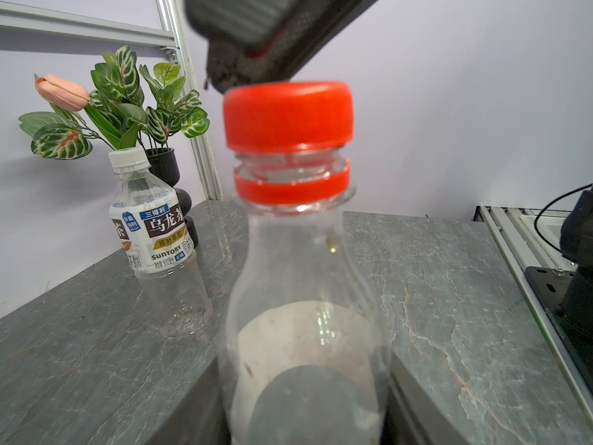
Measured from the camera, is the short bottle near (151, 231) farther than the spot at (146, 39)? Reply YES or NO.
NO.
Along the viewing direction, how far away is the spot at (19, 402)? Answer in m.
0.267m.
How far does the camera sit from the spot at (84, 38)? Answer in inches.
18.8in.
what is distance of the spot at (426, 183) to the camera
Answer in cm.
56.3cm.
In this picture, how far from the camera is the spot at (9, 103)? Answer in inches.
15.7in.
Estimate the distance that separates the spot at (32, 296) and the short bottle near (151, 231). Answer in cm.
39.6cm.
